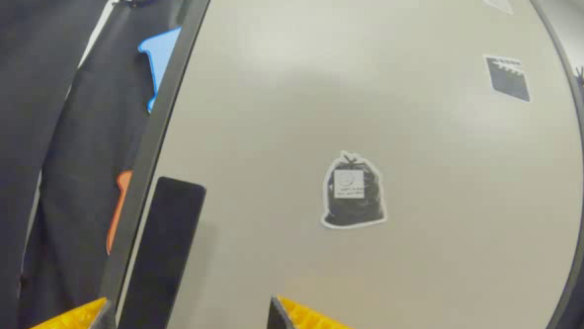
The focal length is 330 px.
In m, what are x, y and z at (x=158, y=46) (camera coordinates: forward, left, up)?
(0.849, 0.359, 0.407)

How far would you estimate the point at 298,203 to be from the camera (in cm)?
18.9

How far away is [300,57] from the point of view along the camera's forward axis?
0.219 m

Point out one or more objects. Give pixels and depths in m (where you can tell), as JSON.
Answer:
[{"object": "handle", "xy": [158, 275]}, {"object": "door", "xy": [368, 213], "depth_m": 0.183}]

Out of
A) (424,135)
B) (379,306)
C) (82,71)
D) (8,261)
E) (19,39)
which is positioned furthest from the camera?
(82,71)

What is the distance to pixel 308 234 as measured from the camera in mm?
183

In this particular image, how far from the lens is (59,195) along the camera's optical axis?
63.7 cm

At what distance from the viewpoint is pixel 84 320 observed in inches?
3.82

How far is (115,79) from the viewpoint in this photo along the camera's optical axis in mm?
808

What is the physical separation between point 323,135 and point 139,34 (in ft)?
3.084

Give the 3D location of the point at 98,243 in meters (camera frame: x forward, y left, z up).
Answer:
(0.650, 0.451, -0.209)

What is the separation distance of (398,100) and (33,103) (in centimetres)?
81.6

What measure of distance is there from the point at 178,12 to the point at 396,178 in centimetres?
99.3

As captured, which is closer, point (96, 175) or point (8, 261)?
point (8, 261)

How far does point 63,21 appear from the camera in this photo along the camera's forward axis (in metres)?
0.716

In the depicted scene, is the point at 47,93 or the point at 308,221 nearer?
the point at 308,221

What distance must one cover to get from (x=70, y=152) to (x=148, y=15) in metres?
0.590

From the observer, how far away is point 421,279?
0.167m
